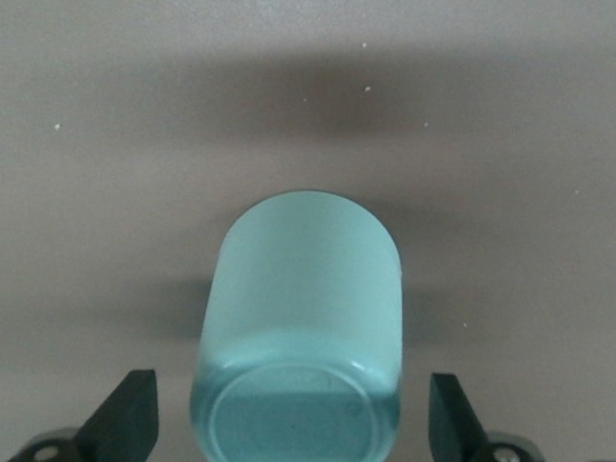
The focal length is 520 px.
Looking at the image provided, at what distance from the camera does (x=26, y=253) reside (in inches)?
8.43

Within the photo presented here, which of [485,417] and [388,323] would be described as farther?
[485,417]

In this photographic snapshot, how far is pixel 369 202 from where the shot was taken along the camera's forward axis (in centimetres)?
19.8

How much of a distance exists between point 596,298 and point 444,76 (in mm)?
113

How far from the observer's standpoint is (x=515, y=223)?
0.198 meters

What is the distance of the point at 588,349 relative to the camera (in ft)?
0.716

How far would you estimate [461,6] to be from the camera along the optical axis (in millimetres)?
168

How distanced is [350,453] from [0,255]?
0.164 meters

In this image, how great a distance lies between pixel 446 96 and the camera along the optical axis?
18.0 centimetres

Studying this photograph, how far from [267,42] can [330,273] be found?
0.274 ft

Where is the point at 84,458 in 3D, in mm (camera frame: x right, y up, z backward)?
(-49, -50, -119)

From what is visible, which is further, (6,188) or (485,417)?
(485,417)

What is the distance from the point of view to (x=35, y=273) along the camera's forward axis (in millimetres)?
217

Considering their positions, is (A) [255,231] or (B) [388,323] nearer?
(B) [388,323]

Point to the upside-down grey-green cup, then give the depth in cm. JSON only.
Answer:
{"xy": [298, 347], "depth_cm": 12.6}

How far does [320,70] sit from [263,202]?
0.054 m

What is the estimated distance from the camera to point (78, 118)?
0.191 m

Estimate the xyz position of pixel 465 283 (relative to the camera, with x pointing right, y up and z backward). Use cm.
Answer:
(6.4, -2.1, -20.9)
